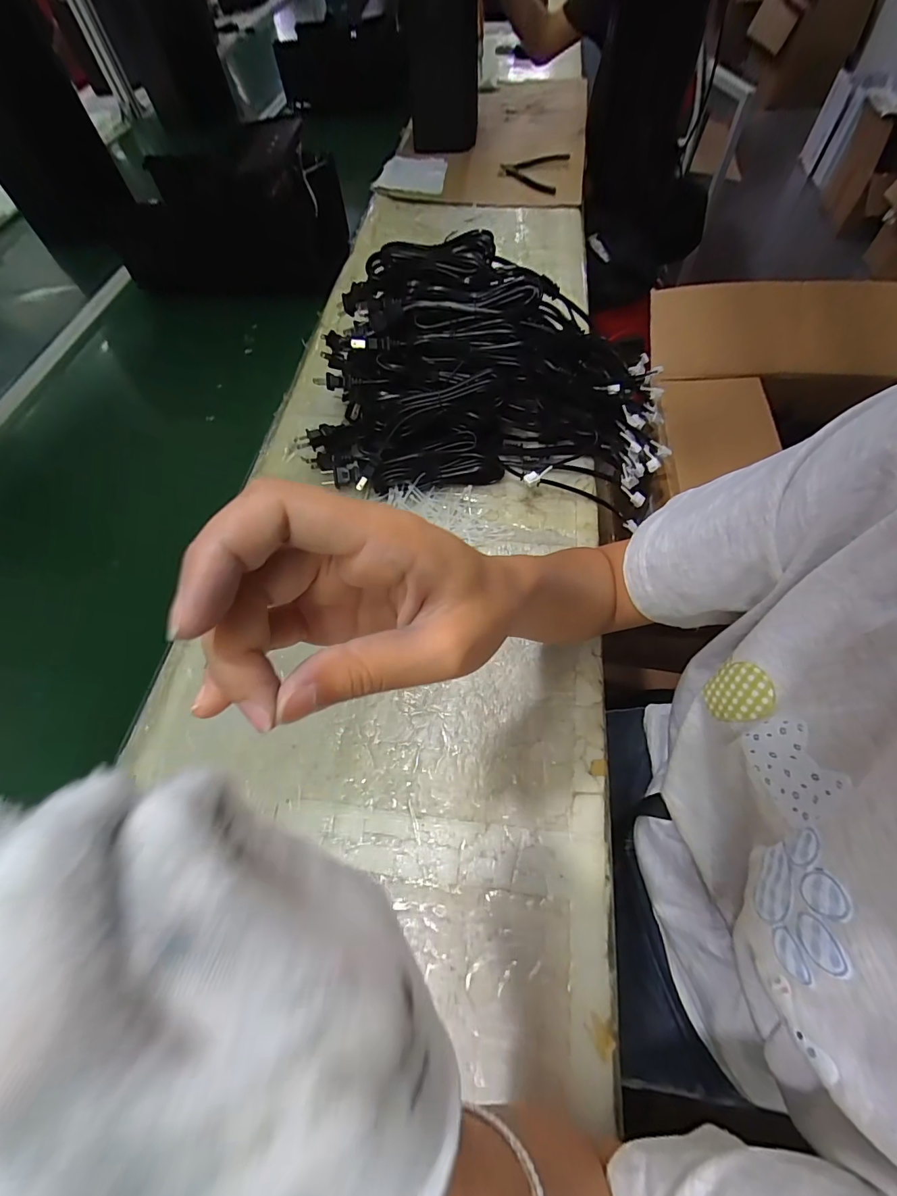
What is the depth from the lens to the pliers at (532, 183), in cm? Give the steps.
Edges: (500, 169), (570, 156)
Real size across the view ≈ 14.9 cm
Size in the image = √((570 − 500)² + (169 − 156)²) = 71 px
Focal length ≈ 450 px
Distance from the camera = focal length × real size ÷ size in the image = 450 × 14.9 ÷ 71 = 94.4 cm
